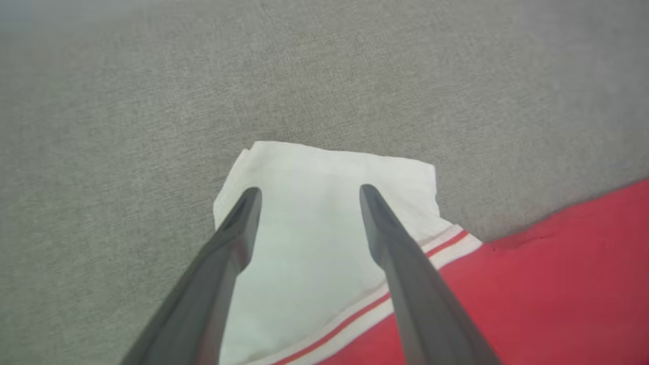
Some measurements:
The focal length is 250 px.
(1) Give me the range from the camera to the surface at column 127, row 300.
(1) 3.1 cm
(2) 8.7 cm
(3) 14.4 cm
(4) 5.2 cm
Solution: 3
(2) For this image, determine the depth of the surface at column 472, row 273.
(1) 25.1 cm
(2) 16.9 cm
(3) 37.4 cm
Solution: 2
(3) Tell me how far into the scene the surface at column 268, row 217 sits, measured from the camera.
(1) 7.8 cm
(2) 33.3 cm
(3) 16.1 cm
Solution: 3
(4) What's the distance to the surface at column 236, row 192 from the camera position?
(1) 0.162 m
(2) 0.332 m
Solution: 1
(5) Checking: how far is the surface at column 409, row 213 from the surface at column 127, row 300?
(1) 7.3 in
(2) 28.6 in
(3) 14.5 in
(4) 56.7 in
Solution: 1
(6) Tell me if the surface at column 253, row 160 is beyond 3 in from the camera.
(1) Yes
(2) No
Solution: 1
